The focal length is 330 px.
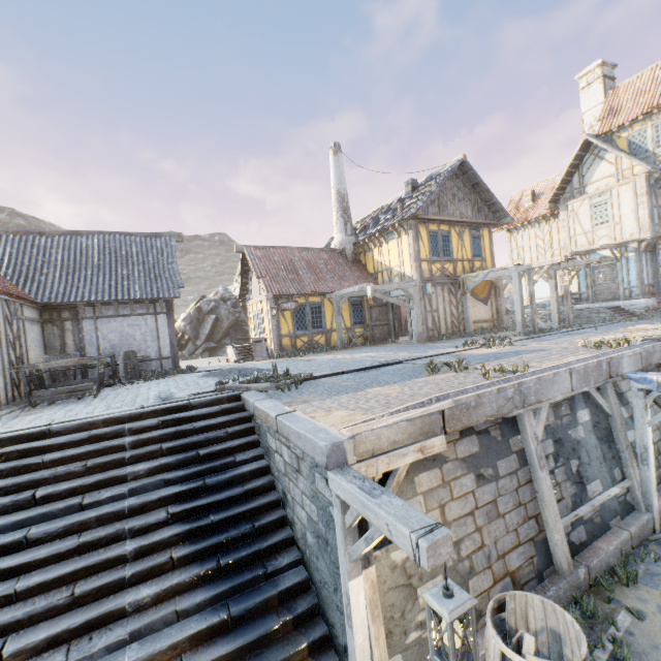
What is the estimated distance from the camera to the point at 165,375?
12555 millimetres

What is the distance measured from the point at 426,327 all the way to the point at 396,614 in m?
13.1

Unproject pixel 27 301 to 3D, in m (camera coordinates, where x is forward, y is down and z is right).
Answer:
(9.88, -0.88, -9.06)

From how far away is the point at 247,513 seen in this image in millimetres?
5266

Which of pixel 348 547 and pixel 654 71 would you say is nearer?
pixel 348 547

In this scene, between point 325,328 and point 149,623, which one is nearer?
point 149,623

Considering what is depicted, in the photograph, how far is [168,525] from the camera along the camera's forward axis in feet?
16.3

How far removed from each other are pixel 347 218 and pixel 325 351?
8.48 metres

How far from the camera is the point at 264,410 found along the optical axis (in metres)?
5.65

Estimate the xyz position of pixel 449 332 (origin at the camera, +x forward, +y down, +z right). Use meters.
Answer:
(16.73, 0.08, 6.04)

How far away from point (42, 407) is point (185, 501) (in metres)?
5.65

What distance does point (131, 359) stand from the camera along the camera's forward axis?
1232cm

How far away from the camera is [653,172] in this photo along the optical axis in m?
15.8

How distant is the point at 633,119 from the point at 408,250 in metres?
12.9

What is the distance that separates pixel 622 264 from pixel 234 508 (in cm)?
2169

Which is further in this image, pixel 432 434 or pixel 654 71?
pixel 654 71

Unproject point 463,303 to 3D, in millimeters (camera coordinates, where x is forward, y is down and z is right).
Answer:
(16984, -1407, 6820)

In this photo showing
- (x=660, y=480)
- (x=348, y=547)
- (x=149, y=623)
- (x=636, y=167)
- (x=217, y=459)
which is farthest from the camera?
(x=636, y=167)

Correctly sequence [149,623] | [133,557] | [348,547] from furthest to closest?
[133,557]
[149,623]
[348,547]

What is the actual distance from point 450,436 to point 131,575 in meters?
4.68

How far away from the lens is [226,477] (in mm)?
5617

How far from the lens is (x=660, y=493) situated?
6.91 m

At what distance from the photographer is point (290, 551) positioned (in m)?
4.96
